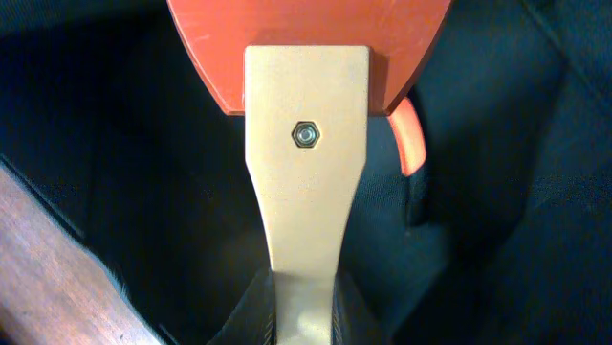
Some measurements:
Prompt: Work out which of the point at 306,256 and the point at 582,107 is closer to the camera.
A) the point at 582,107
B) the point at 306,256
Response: B

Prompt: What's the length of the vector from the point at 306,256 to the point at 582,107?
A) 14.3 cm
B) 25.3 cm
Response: A

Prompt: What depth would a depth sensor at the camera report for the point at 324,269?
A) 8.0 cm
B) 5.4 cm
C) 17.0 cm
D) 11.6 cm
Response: A

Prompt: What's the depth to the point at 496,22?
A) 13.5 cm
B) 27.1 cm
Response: A

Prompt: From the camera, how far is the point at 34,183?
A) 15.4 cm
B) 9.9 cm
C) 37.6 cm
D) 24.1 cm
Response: B

